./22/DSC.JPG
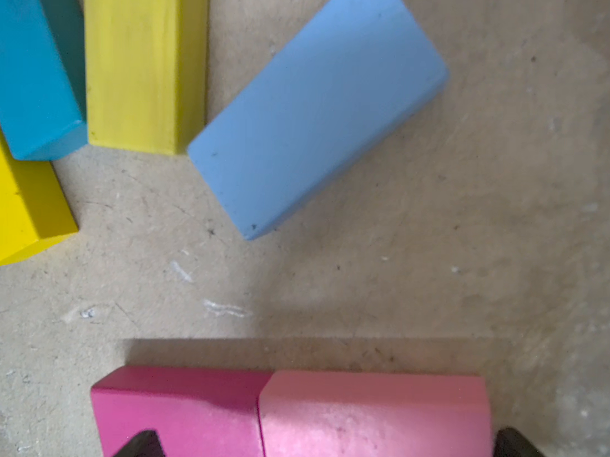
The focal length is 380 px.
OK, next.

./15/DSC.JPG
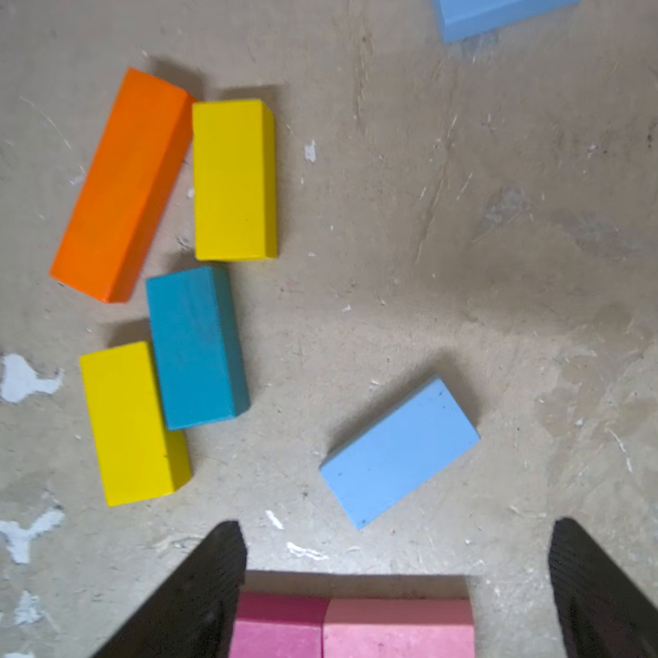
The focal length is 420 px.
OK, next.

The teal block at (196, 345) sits 172 mm from the camera.
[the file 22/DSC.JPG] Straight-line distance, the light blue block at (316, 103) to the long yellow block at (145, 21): 50 mm.
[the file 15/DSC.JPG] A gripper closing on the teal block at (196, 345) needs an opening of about 34 mm.
